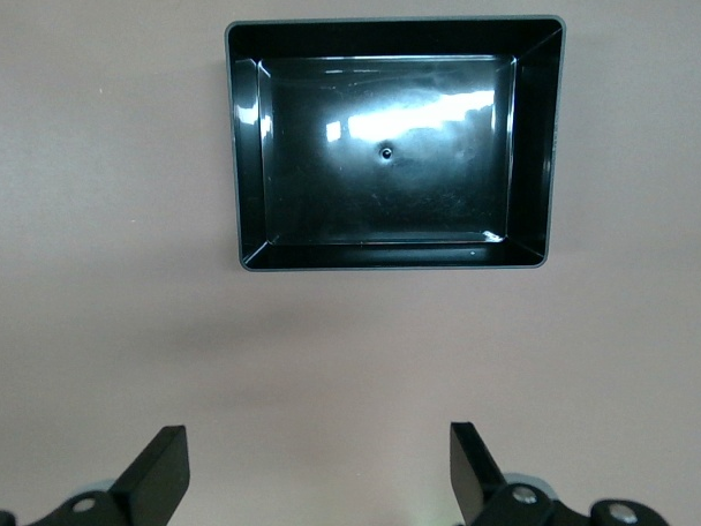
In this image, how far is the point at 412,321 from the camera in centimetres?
58.2

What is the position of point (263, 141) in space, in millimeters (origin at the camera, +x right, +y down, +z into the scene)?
(-105, -146, 538)

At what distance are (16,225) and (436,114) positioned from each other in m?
0.541

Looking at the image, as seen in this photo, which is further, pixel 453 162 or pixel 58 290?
pixel 58 290

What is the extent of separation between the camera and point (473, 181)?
54.5 cm

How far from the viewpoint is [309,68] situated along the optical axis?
52.1cm

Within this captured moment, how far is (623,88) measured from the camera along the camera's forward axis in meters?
0.517

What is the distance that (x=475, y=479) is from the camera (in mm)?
116

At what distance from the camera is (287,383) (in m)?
0.604

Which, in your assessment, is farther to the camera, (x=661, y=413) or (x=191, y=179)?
(x=661, y=413)

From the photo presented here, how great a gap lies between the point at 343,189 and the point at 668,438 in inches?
22.25

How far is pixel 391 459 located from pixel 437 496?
92mm

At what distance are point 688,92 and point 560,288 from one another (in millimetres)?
266

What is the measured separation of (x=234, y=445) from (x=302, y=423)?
104 millimetres

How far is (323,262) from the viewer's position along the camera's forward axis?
0.498 metres

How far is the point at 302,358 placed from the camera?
595mm

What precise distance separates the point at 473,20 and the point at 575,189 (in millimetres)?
242

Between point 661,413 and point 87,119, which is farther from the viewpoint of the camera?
point 661,413

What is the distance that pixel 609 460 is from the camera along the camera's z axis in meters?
0.622

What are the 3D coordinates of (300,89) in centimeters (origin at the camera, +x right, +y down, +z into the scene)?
(-5.9, -20.4, 52.5)

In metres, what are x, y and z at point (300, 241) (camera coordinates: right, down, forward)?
(-0.063, -0.027, 0.564)
